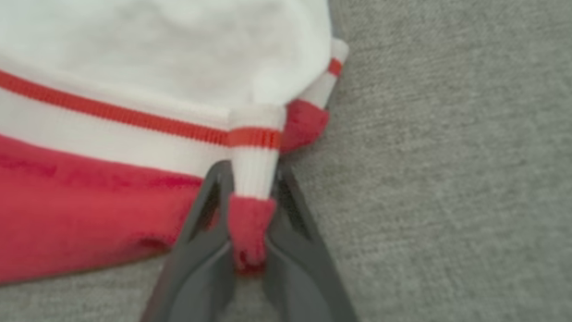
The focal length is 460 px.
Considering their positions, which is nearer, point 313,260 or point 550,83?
point 313,260

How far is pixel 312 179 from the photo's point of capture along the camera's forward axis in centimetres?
9.5

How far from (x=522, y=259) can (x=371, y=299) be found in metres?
0.027

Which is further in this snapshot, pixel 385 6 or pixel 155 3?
pixel 385 6

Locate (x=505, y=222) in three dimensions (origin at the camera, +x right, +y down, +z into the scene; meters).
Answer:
(0.039, 0.011, 0.088)

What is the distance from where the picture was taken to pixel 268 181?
0.275 ft

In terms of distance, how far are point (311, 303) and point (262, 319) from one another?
0.74 inches

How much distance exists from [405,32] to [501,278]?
5.8 centimetres

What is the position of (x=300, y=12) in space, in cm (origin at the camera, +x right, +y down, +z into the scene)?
(0.3, -3.1, 9.5)

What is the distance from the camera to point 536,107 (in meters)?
0.099

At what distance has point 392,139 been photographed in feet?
0.320

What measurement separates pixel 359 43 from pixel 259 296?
0.206 feet

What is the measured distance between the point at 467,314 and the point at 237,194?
0.043 metres

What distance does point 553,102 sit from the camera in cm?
9.9

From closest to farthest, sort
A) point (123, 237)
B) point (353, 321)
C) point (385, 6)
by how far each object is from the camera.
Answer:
point (353, 321), point (123, 237), point (385, 6)

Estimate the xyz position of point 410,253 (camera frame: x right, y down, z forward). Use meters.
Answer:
(0.022, 0.017, 0.087)

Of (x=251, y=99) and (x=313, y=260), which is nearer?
(x=313, y=260)

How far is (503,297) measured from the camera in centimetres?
8.2

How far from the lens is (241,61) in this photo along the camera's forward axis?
9.6 cm

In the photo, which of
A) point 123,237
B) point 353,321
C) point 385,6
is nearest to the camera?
point 353,321

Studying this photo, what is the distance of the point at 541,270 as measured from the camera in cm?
8.4

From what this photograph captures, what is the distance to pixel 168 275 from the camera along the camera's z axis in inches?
2.81

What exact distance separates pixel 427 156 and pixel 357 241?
23mm
